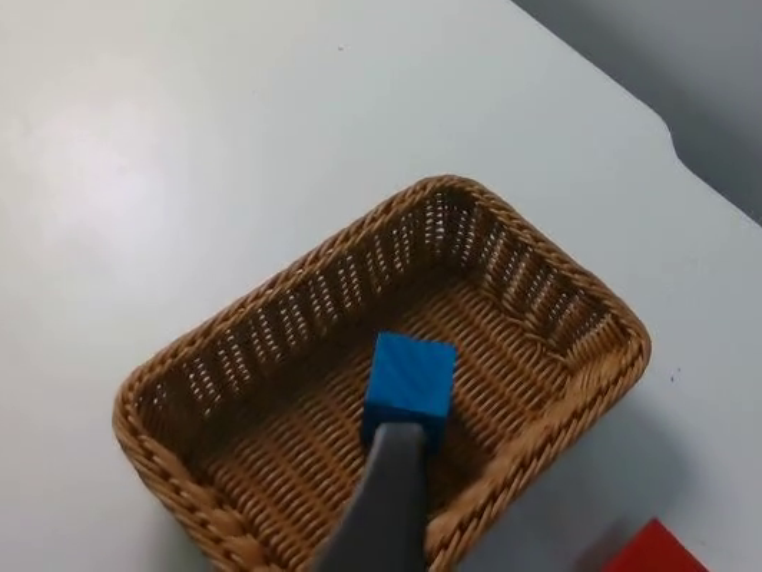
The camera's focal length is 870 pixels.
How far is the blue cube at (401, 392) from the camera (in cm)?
50.8
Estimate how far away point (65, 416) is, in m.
0.56
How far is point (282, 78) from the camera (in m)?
0.76
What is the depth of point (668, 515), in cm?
56.0
